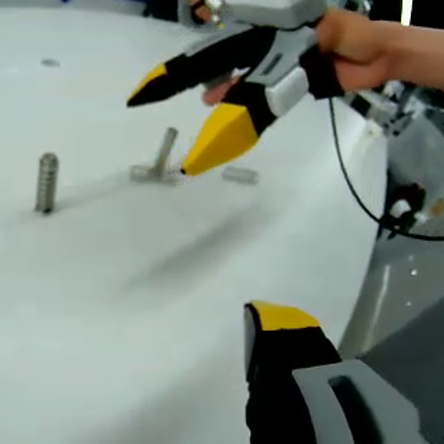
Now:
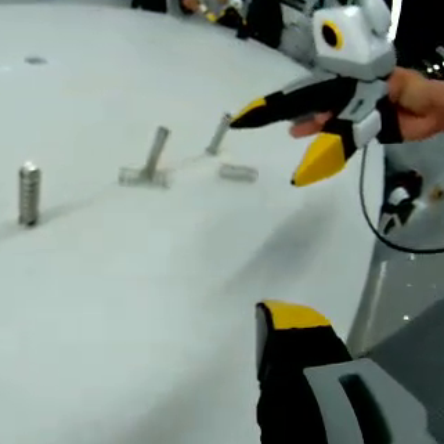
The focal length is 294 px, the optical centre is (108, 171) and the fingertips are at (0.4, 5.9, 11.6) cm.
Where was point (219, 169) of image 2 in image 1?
[223, 171]
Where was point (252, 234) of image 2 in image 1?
[253, 232]
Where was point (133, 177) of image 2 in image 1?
[143, 175]
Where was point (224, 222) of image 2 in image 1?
[227, 219]
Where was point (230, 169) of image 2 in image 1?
[233, 171]
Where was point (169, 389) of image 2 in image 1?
[168, 389]
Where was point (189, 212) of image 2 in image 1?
[195, 210]
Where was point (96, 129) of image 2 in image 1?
[107, 128]
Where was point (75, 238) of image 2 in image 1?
[87, 227]
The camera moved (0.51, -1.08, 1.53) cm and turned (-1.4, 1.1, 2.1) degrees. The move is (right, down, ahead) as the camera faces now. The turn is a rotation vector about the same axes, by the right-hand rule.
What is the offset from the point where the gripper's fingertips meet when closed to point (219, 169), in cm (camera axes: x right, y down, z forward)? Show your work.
Match in image 1: (223, 171)
Lens distortion: small
Corrected for the turn = (223, 171) rotated by (1.4, -1.1, -2.1) degrees = (216, 160)
Disparity in y = 160 − 169 = -9 px, too small to triangulate
Estimated depth ≈ 33.3 cm
Right of the camera ≈ 13.2 cm
Down from the camera ≈ -0.2 cm
From the fingertips = (right, down, depth) − fingertips = (13.2, -0.2, 33.3) − (0.4, 5.9, 11.6) = (12.8, -6.1, 21.7) cm
Between the fingers? no
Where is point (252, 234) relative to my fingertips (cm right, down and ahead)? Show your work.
Match in image 1: (253, 232)
Lens distortion: large, but it mostly cancels out here
Corrected for the turn = (253, 232) rotated by (1.4, -1.1, -2.1) degrees = (247, 219)
Disparity in y = 219 − 234 = -15 px
Pixels from centre = 219 − 171 = 48 px
Depth = (focal length × move down − pixels from centre × move ahead) ÷ disparity = (294 × (-1.08) − 48 × 1.53) ÷ (-15) = (-317.52 − 73.44) ÷ (-15) = -390.96 ÷ (-15) = 26.1 cm
Right of the camera ≈ 14.2 cm
Down from the camera ≈ 6.2 cm
From the fingertips = (right, down, depth) − fingertips = (14.2, 6.2, 26.1) − (0.4, 5.9, 11.6) = (13.8, 0.3, 14.5) cm
Between the fingers? no
